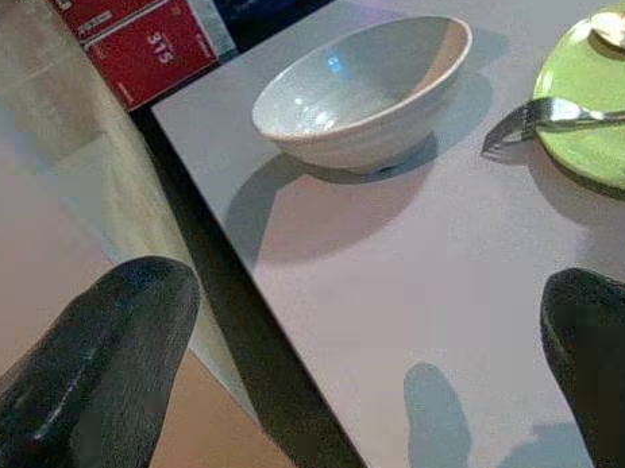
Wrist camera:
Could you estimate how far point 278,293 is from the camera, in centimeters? 33.9cm.
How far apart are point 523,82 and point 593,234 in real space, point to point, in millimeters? 171mm.
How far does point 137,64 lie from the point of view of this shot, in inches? 29.1in.
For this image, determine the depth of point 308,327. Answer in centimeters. 30.6cm.
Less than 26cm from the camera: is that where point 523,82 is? Nope.
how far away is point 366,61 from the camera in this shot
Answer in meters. 0.432m.
